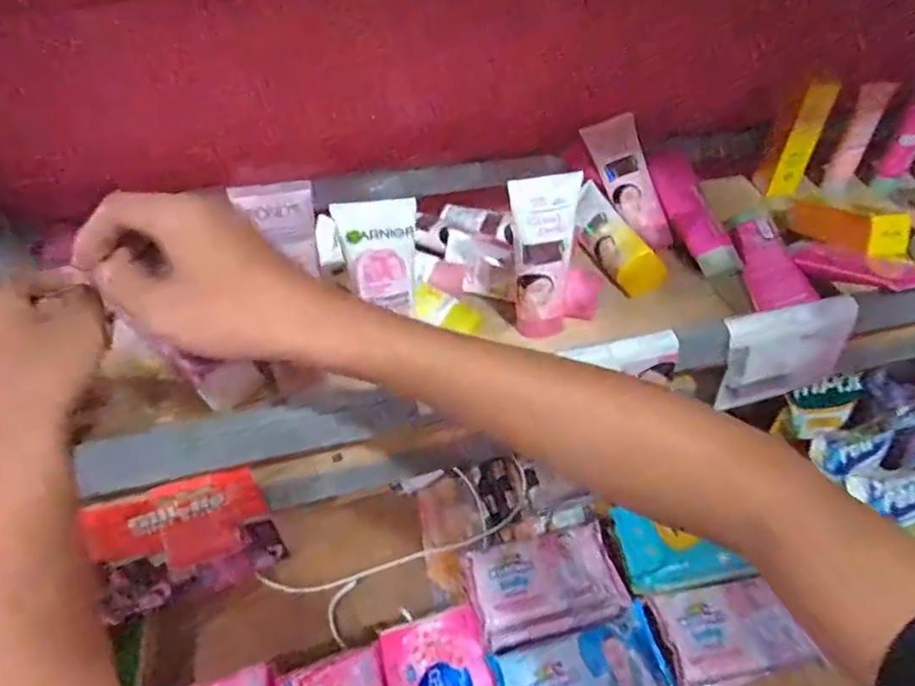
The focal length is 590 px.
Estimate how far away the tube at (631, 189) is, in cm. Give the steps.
Endpoints: (614, 116), (659, 250)
Actual span: about 15.4 cm
Span in pixels = sqrt((659 - 614)^2 + (250 - 116)^2) = 141 px
Depth = focal length * actual span / span in pixels = 590 * 15.4 / 141 = 64.4 cm
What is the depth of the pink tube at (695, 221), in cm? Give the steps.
Endpoints: (658, 151), (723, 275)
Actual span: about 14.9 cm
Span in pixels = sqrt((723 - 658)^2 + (275 - 151)^2) = 140 px
Depth = focal length * actual span / span in pixels = 590 * 14.9 / 140 = 62.8 cm
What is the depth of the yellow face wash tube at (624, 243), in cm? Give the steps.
Endpoints: (579, 197), (659, 287)
Actual span: about 12.5 cm
Span in pixels = sqrt((659 - 579)^2 + (287 - 197)^2) = 120 px
Depth = focal length * actual span / span in pixels = 590 * 12.5 / 120 = 61.5 cm
